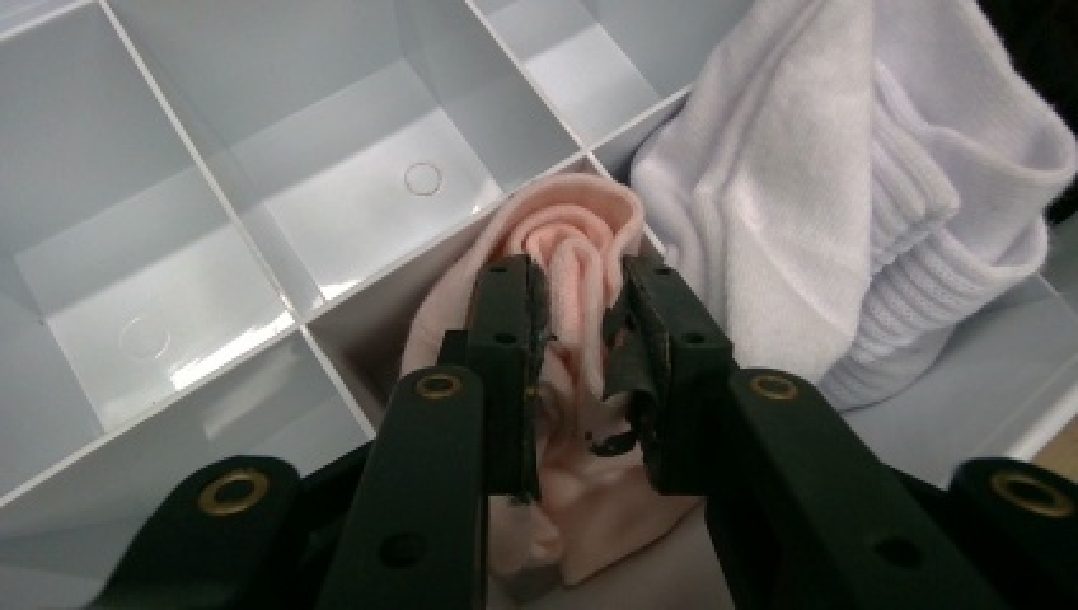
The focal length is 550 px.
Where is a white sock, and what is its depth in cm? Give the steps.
Position in the image: (827, 191)
Edge pixels: (725, 36), (976, 312)
Apparent size = √((976 − 725)² + (312 − 36)²) = 373 px
Physical size ≈ 6.8 cm
Depth = focal length × physical size / apparent size = 550 × 6.8 / 373 = 10.0 cm
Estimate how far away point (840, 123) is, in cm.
9.1
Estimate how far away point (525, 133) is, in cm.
12.7
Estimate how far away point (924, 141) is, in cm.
9.6
